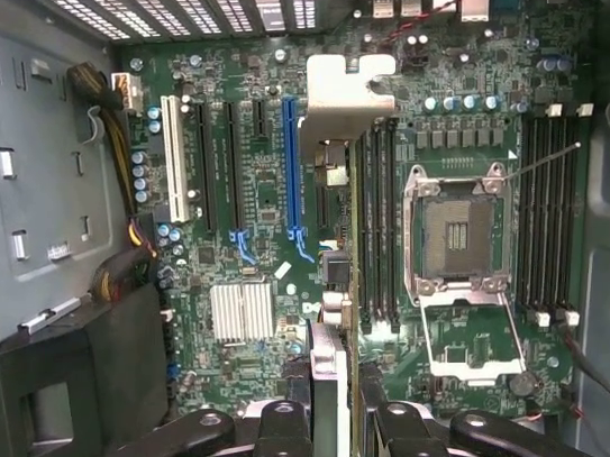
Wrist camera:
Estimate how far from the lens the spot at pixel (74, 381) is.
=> 211 mm
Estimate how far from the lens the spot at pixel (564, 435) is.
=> 345 mm
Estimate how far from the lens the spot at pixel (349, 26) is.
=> 301 mm
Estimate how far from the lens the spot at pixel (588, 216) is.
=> 313 mm
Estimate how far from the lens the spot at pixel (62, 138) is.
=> 247 mm
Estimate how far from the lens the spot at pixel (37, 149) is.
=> 225 mm
